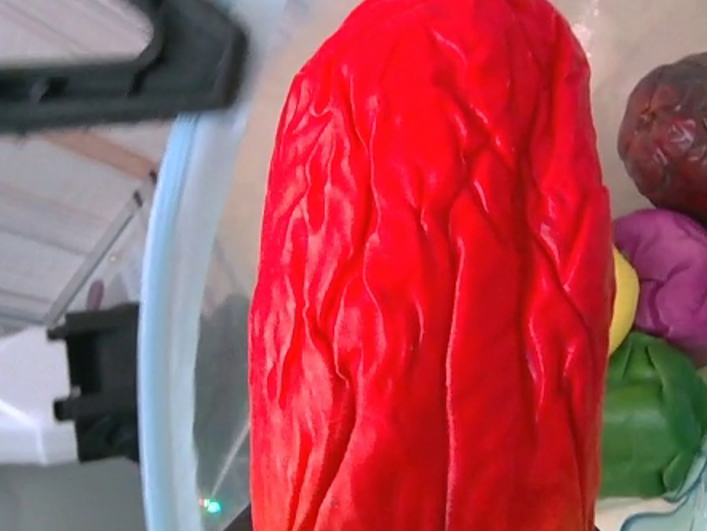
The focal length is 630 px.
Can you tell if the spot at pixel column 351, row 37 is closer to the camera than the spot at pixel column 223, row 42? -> yes
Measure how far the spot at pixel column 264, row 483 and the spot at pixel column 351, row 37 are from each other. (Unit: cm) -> approximately 5.8 centimeters
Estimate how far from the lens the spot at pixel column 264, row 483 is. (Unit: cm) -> approximately 7.7 centimeters
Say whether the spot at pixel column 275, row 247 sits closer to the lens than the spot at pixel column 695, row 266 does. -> yes
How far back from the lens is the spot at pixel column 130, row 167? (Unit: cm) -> approximately 65.9 centimeters
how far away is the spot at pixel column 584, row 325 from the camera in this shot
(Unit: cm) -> approximately 7.3 centimeters
